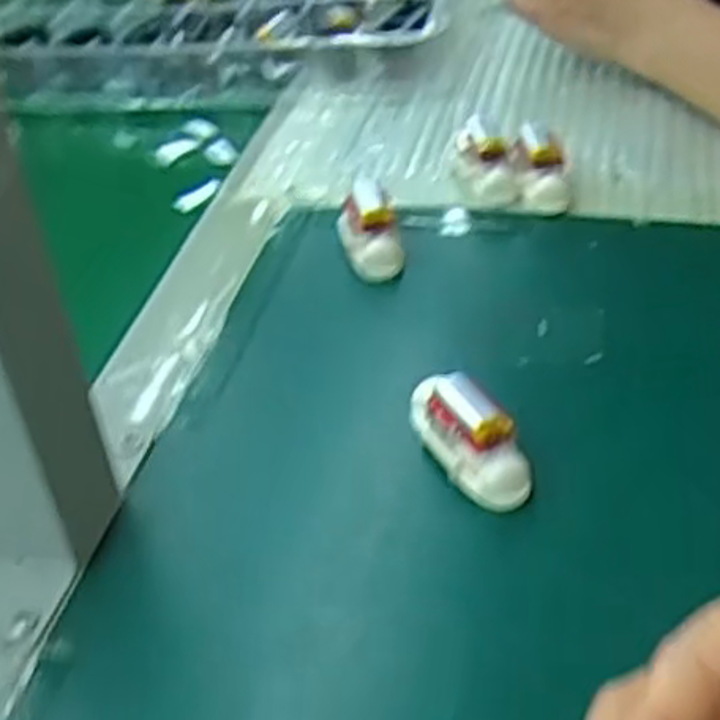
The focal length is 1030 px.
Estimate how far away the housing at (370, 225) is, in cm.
47.9
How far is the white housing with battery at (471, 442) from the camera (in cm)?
36.8
